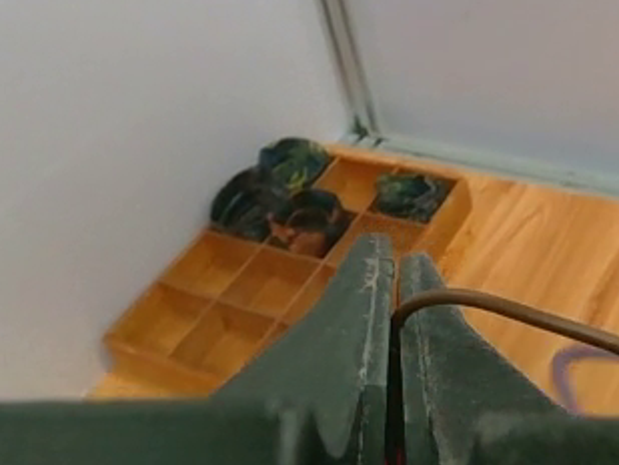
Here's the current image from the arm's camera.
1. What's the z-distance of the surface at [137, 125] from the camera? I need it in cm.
92.0 centimeters.
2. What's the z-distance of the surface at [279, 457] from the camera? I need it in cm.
3.9 centimeters.
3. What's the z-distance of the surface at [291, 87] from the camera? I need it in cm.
110.4 centimeters.
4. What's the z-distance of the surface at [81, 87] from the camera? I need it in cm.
85.4 centimeters.
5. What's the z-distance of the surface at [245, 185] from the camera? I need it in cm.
103.7 centimeters.
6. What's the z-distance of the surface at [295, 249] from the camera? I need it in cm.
95.3 centimeters.
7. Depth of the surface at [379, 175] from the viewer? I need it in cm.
103.3 centimeters.
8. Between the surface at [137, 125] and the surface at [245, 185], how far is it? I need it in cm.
16.6 centimeters.
